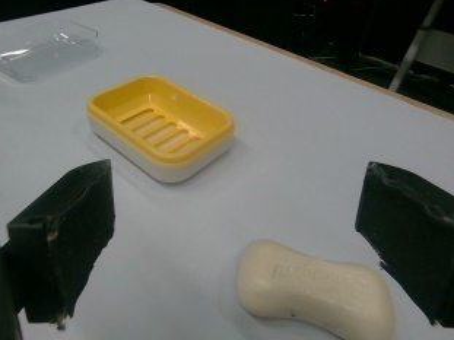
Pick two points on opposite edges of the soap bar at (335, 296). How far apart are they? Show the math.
Physical size ≈ 8.9 cm
Opposite edges: (239, 271), (392, 312)
Apparent size = √((392 − 239)² + (312 − 271)²) = 158 px
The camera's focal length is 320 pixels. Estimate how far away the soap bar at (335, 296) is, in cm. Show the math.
Distance = focal length × physical size / apparent size = 320 × 8.9 / 158 = 18.0 cm
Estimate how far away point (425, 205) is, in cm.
6.9
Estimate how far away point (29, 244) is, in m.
0.062
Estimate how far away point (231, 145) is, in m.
0.326
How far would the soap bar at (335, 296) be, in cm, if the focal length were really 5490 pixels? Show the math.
Distance = focal length × physical size / apparent size = 5490 × 8.9 / 158 = 309.2 cm
